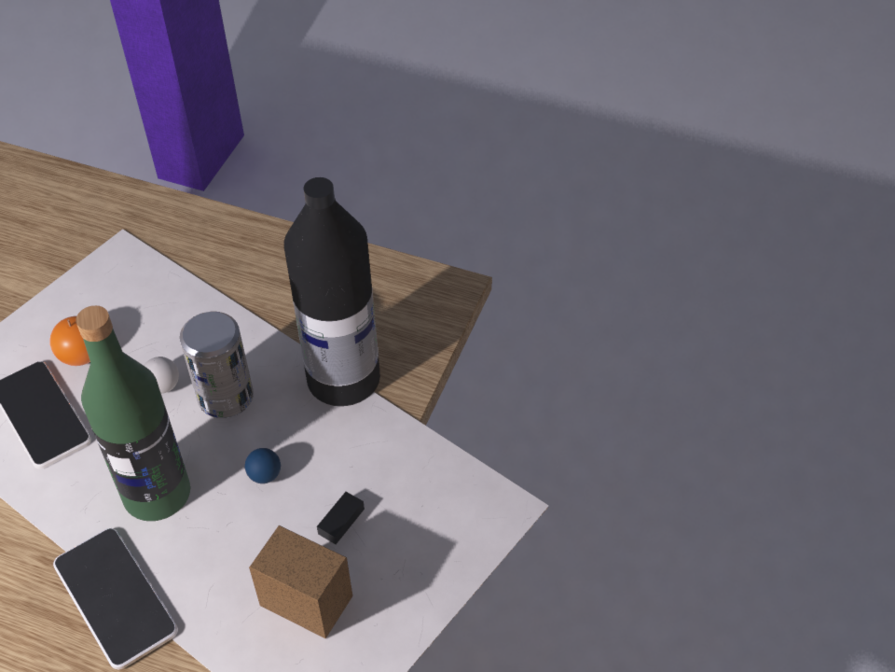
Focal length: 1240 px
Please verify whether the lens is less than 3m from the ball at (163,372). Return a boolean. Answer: true
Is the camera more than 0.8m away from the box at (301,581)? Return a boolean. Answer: true
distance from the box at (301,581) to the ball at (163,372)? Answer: 0.35m
